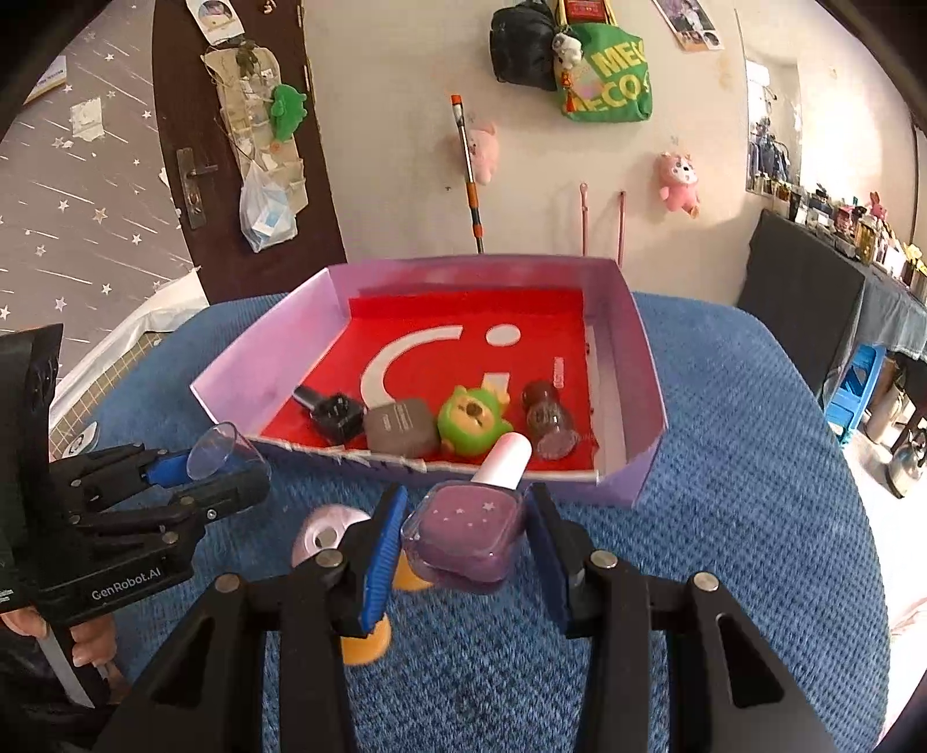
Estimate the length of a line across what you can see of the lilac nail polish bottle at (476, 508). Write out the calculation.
Physical size ≈ 3.3 cm
Edges: (427, 493), (523, 523)
Size in pixels = sqrt((523 - 427)^2 + (523 - 493)^2) = 101 px
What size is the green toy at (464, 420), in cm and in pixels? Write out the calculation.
Physical size ≈ 4.1 cm
Edges: (437, 425), (502, 415)
Size in pixels = sqrt((502 - 437)^2 + (425 - 415)^2) = 66 px
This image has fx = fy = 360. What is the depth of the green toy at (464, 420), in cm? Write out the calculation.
Depth = focal length * physical size / size in pixels = 360 * 4.1 / 66 = 22.4 cm
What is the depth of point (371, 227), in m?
1.409
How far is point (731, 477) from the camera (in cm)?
18.7
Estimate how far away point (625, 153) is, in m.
0.967
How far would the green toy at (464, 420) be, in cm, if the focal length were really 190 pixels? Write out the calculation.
Depth = focal length * physical size / size in pixels = 190 * 4.1 / 66 = 11.8 cm
